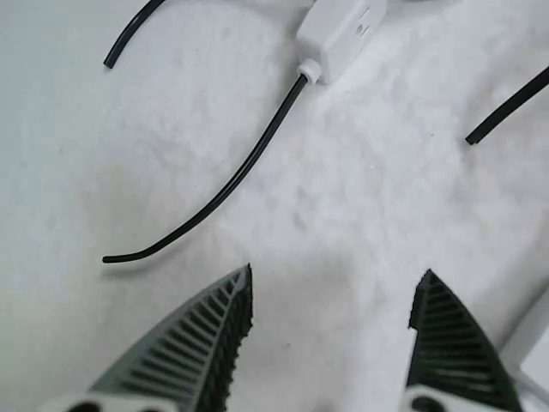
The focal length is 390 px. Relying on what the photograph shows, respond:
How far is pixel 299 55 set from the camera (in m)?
0.162

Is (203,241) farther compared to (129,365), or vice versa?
(203,241)

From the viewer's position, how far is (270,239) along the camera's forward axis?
0.161 meters

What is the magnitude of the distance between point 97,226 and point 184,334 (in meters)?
0.105

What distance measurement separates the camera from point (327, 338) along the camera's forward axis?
0.147 metres

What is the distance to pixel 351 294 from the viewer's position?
149 millimetres

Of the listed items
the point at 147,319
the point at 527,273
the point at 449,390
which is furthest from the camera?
the point at 147,319

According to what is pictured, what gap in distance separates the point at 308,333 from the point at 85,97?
158mm

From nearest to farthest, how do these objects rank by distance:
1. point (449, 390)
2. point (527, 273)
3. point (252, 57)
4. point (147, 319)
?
point (449, 390) < point (527, 273) < point (147, 319) < point (252, 57)

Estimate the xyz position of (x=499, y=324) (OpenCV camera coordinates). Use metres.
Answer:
(0.082, 0.043, 0.137)

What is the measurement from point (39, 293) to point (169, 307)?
6.3 centimetres

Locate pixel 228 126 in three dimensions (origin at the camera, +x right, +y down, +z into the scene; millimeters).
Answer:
(-17, -34, 178)

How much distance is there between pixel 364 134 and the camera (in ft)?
0.536

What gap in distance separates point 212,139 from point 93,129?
6.3 centimetres

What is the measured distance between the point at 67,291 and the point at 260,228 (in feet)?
0.299

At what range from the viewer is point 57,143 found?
0.196 meters

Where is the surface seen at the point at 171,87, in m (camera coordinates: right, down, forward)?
(-0.046, -0.055, 0.190)

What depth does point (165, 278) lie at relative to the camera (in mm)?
166

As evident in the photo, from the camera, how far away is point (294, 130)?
0.170 m

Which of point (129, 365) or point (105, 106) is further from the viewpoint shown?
point (105, 106)

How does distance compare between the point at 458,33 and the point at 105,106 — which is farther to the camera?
the point at 105,106

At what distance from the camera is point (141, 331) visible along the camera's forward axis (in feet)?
0.533

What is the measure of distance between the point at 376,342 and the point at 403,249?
0.036 metres
